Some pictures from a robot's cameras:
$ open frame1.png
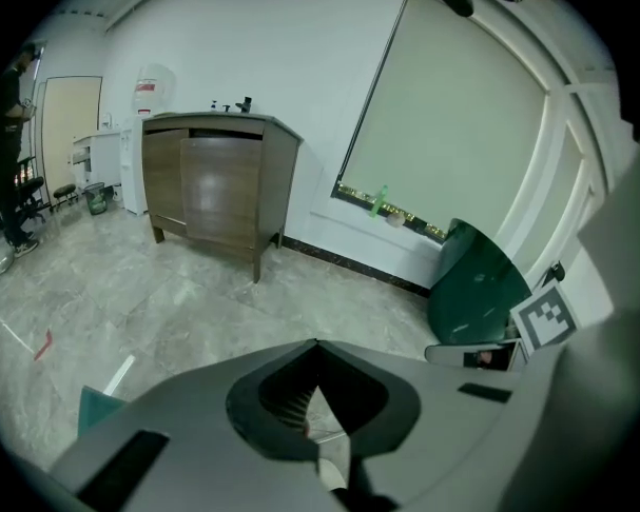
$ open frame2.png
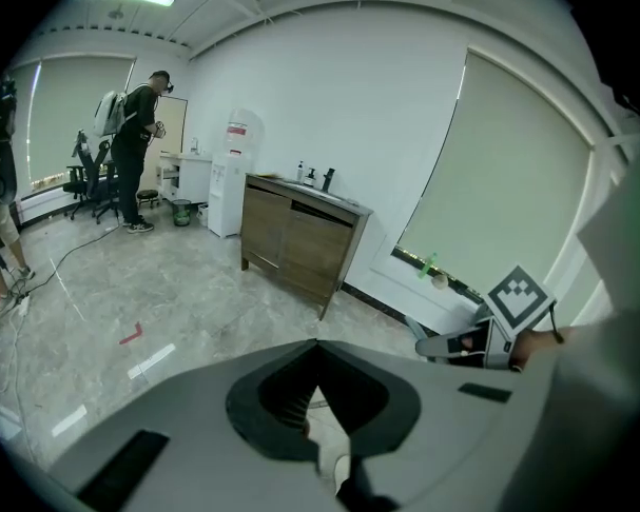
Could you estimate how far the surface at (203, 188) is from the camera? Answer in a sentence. The surface at (203, 188) sits about 67.3 inches away.
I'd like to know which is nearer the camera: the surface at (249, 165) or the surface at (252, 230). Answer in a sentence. The surface at (252, 230) is closest.
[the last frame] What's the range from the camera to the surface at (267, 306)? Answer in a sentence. It's 41.0 inches away.
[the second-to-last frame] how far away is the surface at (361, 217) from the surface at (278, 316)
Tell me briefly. roughly 31.4 inches
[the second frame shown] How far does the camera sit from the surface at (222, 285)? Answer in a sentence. The camera is 41.5 inches from the surface at (222, 285).
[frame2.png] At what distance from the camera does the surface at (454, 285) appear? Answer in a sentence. It's 46.8 inches away.
